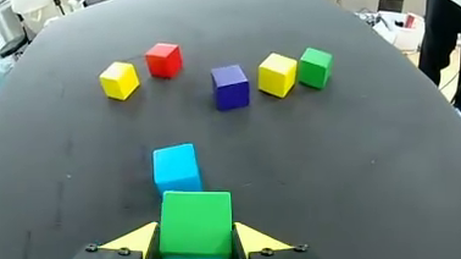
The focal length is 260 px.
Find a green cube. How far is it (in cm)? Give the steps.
Location: (196, 221)
Edges: (160, 222), (232, 226)
Size in the image = sqrt((232 - 160)**2 + (226 - 222)**2) = 72 px
Actual size ~ 3.1 cm
Distance from the camera = focal length * actual size / size in the image = 260 * 3.1 / 72 = 11.2 cm
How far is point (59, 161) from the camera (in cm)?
23.9
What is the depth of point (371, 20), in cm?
148.0
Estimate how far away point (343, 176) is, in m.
0.184
